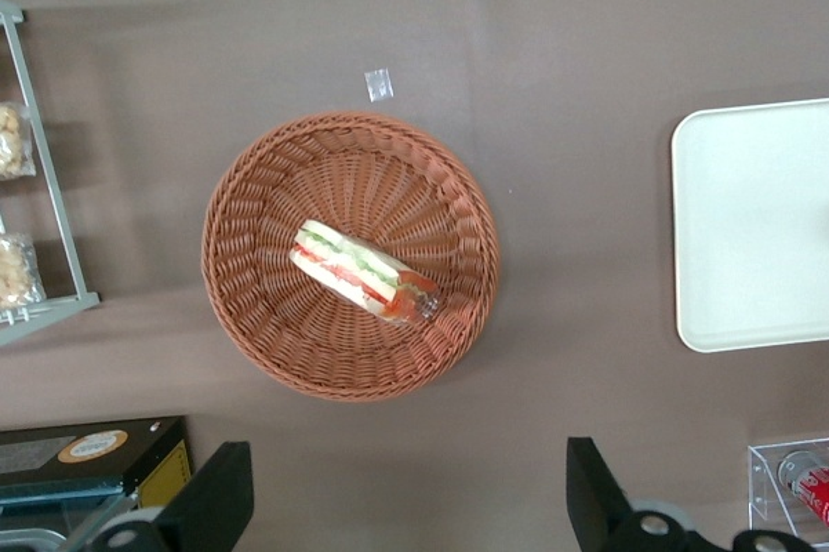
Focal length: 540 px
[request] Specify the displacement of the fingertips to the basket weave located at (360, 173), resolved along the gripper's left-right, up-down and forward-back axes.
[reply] 0.074 m to the left, 0.066 m up and 0.412 m forward.
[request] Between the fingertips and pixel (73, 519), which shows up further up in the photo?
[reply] The fingertips.
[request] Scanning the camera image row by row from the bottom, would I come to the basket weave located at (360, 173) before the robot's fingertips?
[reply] No.
